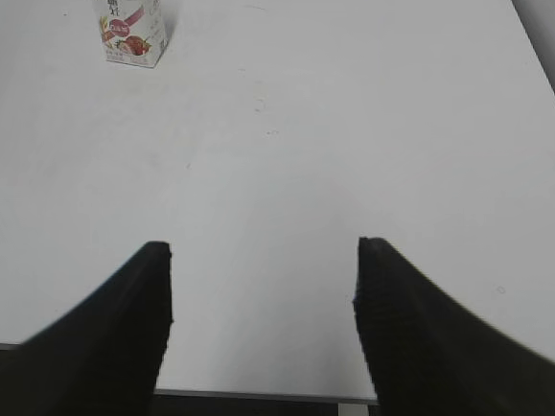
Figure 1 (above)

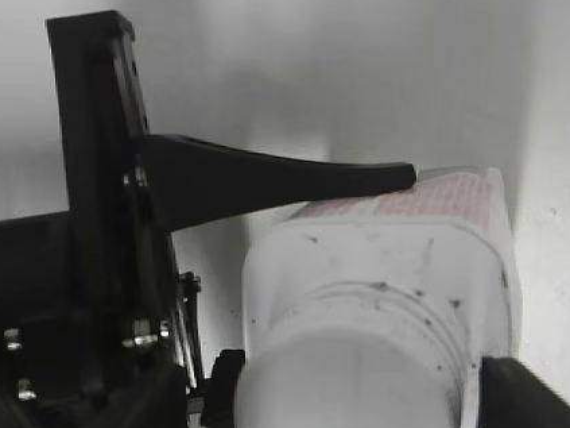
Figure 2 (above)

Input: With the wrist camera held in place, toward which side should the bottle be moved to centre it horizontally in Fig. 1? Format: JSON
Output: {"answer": "right"}
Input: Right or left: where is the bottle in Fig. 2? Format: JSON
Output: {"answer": "right"}
